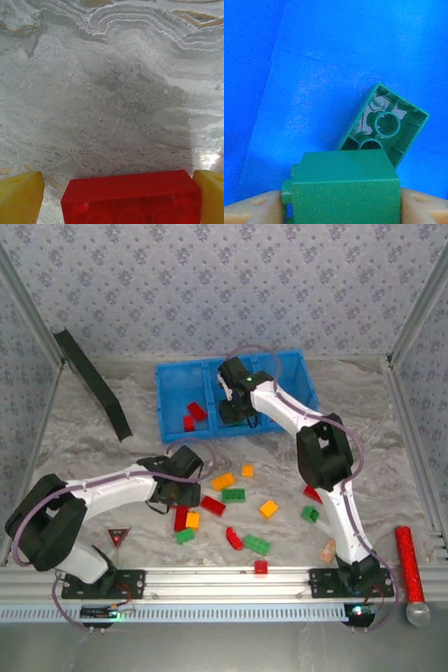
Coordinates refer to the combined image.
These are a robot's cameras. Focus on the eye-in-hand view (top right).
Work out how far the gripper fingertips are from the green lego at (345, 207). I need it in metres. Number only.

0.016

